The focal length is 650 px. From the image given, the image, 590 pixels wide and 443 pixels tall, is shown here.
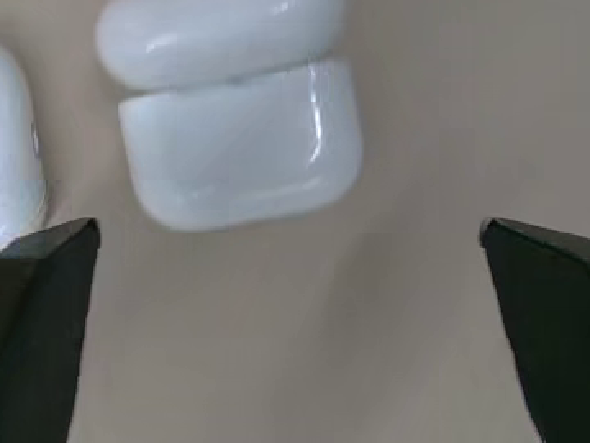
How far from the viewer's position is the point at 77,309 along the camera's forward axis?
92mm

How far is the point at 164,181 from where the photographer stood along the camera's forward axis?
0.12 m

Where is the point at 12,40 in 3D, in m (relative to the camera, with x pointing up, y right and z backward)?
(0.041, -0.063, -0.139)

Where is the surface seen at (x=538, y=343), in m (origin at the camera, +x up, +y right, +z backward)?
(-0.016, 0.033, -0.090)

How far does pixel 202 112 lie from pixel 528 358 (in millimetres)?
71

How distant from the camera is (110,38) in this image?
12.1cm

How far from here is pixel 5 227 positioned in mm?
123

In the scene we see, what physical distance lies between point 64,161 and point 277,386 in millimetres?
67

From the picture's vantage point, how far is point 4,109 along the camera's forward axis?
4.86 inches

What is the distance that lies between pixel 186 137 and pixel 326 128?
0.089ft

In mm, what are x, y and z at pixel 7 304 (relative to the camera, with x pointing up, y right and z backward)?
(-9, -31, -67)

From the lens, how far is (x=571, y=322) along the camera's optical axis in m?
0.08

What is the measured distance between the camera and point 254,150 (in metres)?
0.12

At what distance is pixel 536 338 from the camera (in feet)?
0.30

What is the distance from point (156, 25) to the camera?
118mm

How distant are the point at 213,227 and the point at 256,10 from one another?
1.65 inches
